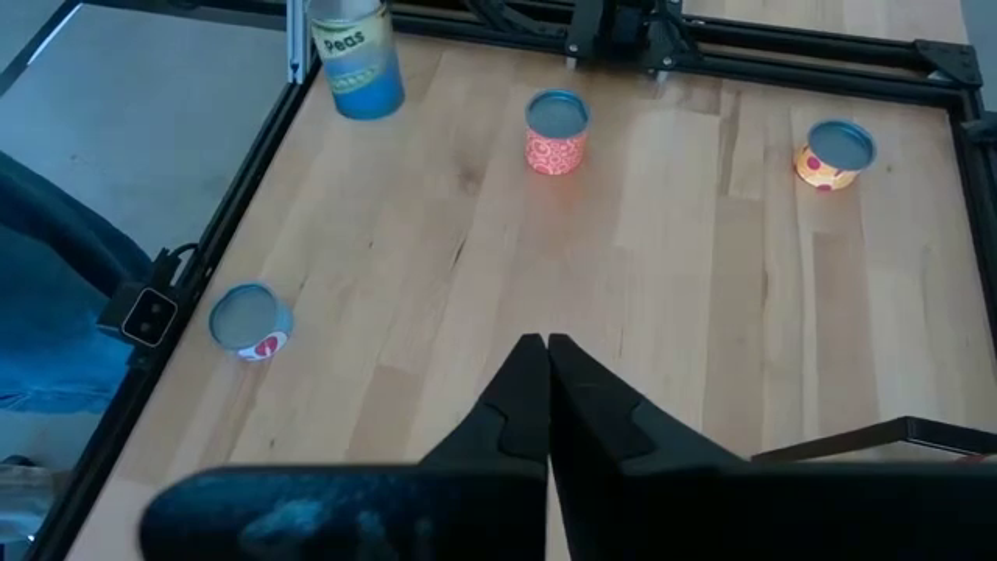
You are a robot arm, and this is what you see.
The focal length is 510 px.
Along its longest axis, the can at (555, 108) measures 8.3 centimeters.
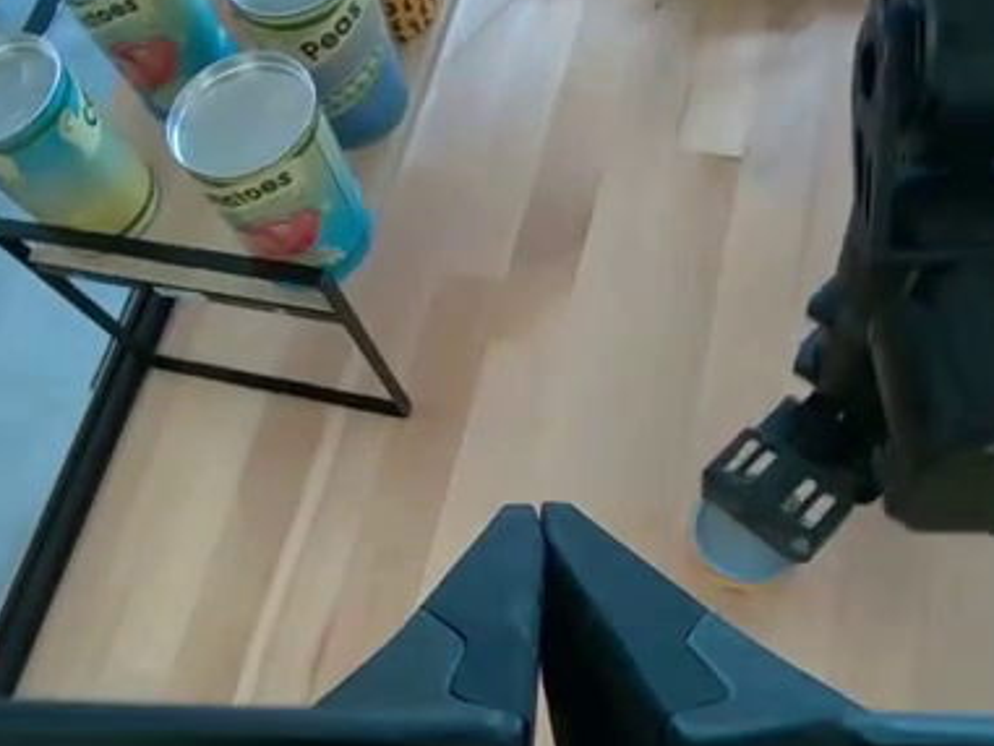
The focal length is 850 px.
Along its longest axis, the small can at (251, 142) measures 9.6 centimeters.
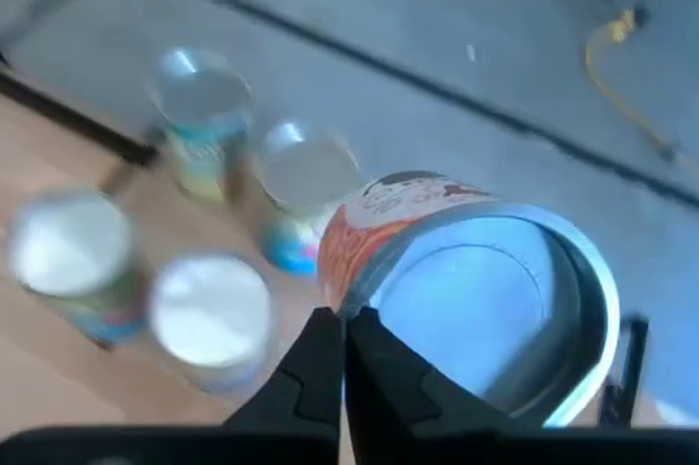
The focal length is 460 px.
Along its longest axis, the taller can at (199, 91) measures 10.2 centimeters.
